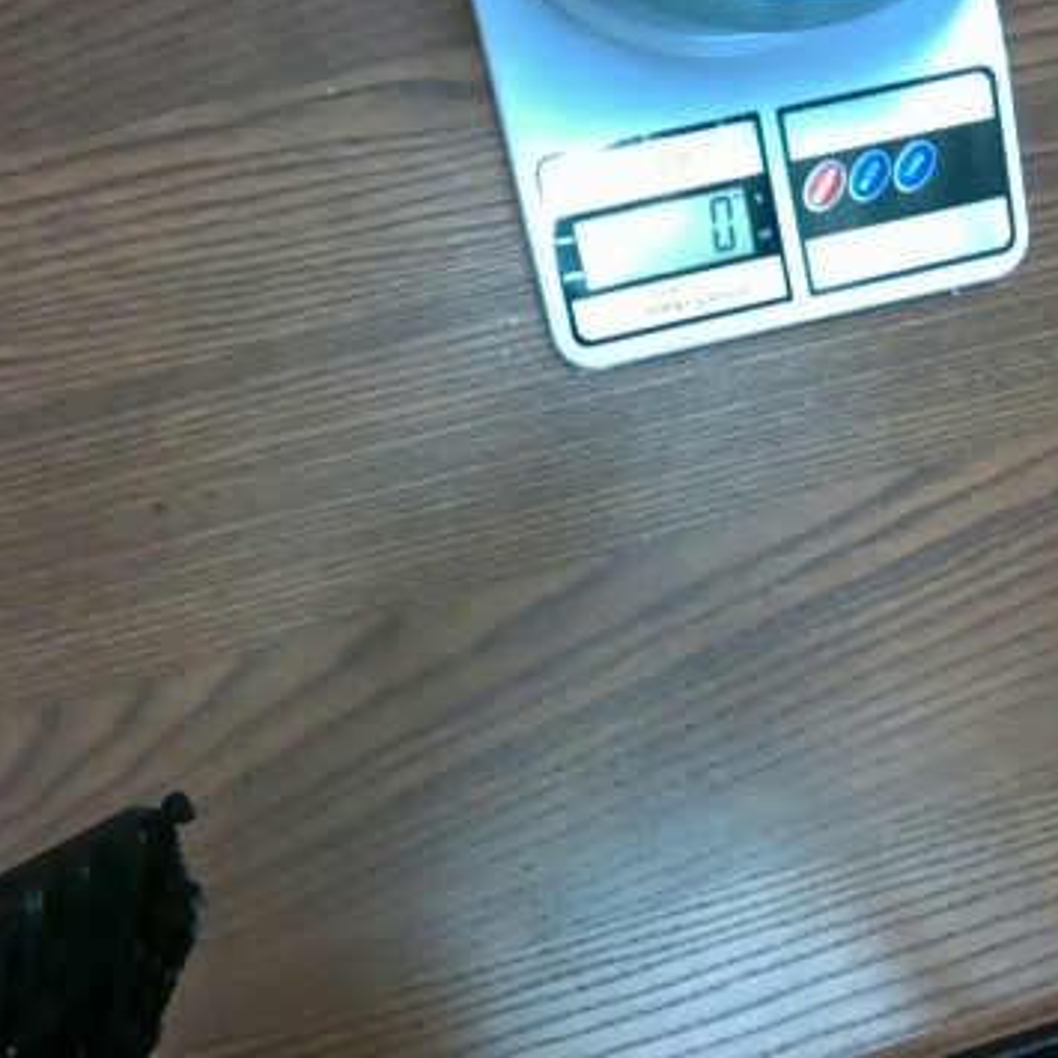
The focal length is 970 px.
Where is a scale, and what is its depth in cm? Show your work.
Pixel: (770, 183)
Edge pixels: (518, 181), (1007, 76)
Apparent span = √((1007 − 518)² + (181 − 76)²) = 500 px
Physical span ≈ 15.1 cm
Depth = focal length × physical span / apparent span = 970 × 15.1 / 500 = 29.3 cm
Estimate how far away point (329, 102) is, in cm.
29.4
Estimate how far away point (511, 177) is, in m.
0.302
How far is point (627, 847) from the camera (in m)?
0.325
